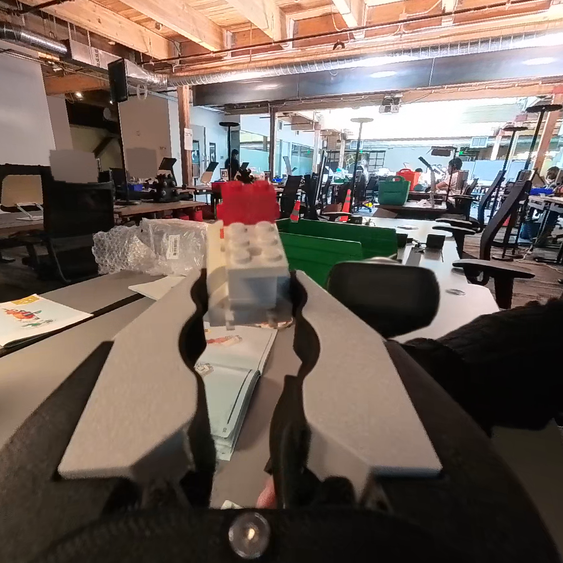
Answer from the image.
Q1. Which is farther away in this picture, the point at <365, 447> or the point at <71, 313>?
A1. The point at <71, 313>.

Q2. Between the point at <488, 342> and the point at <7, 20>, which is further from where the shot was taken?
A2. The point at <7, 20>.

Q3. What's the z-distance of the point at <445, 8> from the camera (inches)?
A3. Roughly 191.3 in.

Q4. Which is the closer of the two, the point at <253, 403> or the point at <142, 345>?
A4. The point at <142, 345>.

Q5. How far off is the point at <142, 345> from the point at <488, 342> (inches)?
A5. Roughly 12.7 in.

Q6. The point at <71, 313> to the point at <445, 8>, how far (inches)?
A6. Roughly 240.5 in.

